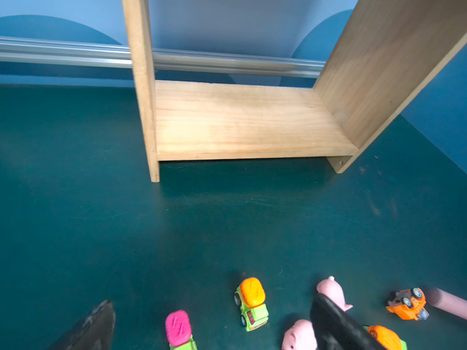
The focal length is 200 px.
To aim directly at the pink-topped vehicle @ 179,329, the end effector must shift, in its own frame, down.
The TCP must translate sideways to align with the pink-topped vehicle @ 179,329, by 0.03 metres left.
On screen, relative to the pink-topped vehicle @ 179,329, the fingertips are higher.
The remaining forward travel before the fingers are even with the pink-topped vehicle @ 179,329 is 0.06 metres.
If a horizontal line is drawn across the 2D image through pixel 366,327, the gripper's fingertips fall above it.
